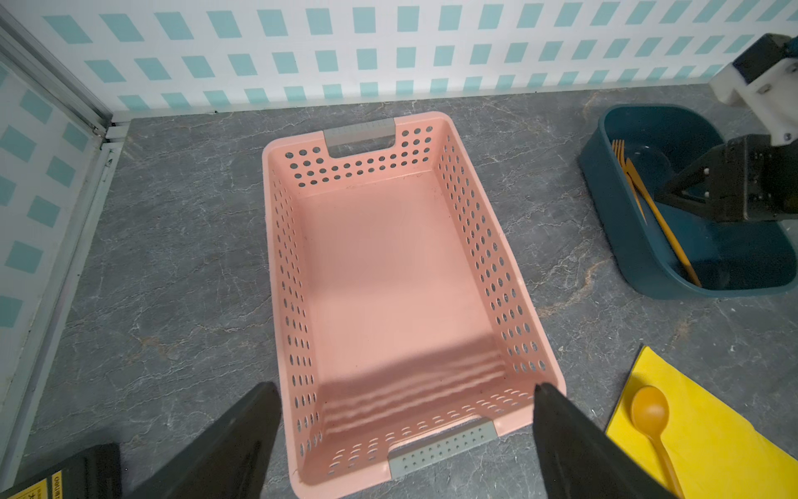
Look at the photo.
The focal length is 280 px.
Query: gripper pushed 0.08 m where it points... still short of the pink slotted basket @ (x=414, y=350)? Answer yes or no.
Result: Yes
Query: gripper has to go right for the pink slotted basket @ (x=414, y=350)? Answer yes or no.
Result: Yes
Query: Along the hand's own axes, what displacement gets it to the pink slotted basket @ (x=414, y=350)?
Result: Right: 0.013 m, down: 0.144 m, forward: 0.156 m
